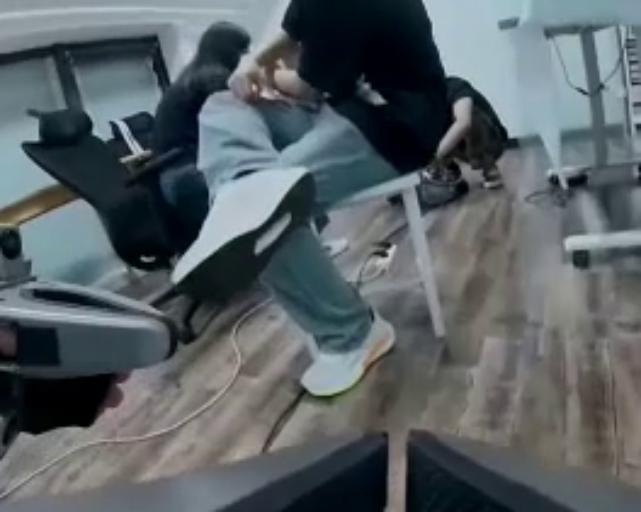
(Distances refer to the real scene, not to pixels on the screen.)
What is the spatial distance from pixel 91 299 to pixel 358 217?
6.324 ft

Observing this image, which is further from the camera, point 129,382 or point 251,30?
point 251,30

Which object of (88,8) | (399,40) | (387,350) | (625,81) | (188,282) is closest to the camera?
(188,282)

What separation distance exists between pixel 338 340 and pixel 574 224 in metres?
1.029

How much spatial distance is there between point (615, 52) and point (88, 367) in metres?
3.160

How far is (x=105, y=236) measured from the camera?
2.755m

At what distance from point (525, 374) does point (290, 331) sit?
74.3 cm

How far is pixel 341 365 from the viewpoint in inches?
34.06

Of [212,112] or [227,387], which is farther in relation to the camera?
[227,387]

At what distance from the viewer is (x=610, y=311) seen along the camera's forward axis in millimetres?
716

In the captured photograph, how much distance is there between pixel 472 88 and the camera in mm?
1953

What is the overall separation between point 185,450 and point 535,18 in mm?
1286

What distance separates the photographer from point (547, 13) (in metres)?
0.630

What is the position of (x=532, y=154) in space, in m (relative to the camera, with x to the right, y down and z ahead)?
(1.511, -0.755, 2.316)

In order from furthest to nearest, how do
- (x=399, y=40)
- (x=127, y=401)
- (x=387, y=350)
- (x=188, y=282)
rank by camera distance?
1. (x=127, y=401)
2. (x=387, y=350)
3. (x=399, y=40)
4. (x=188, y=282)

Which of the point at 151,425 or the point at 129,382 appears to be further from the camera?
the point at 129,382

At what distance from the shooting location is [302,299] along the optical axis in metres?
0.804

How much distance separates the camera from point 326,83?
2.493ft

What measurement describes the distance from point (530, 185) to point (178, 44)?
9.649 ft

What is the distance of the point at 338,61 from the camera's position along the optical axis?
0.721 m

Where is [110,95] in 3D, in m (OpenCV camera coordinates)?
(-1.709, -1.249, 2.722)

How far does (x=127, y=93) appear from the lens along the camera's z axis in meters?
2.836

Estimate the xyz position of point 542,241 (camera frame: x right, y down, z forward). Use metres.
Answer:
(0.789, -0.054, 1.159)
